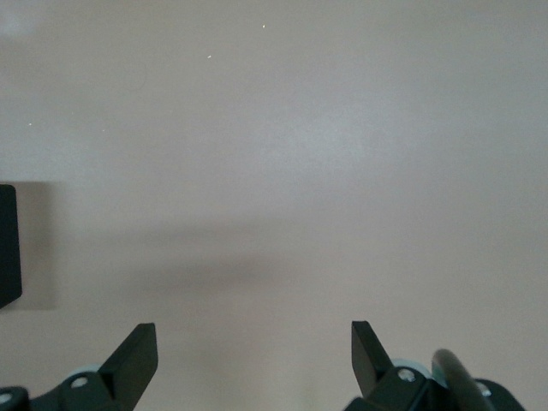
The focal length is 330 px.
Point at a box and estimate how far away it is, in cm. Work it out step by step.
Pixel: (6, 245)
Edges: (11, 185), (11, 302)
Apparent size = 302 − 185 = 117 px
True size ≈ 22.0 cm
Distance = focal length × true size / apparent size = 330 × 22.0 / 117 = 62.1 cm
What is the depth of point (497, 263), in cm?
64.0
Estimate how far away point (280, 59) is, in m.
0.603
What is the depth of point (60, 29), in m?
0.599
